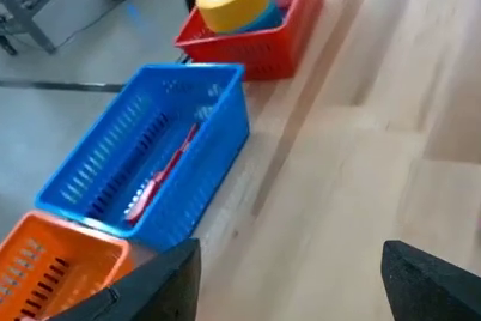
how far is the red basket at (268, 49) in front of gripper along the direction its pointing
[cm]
25.4
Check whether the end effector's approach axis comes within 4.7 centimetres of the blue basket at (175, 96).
no
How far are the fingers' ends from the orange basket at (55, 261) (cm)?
24.7
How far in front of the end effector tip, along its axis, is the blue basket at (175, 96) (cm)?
26.0
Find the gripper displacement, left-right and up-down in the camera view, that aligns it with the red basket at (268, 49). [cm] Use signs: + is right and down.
[-0.3, -6.2]
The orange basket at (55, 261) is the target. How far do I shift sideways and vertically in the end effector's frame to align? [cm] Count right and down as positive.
[-16.5, 9.0]
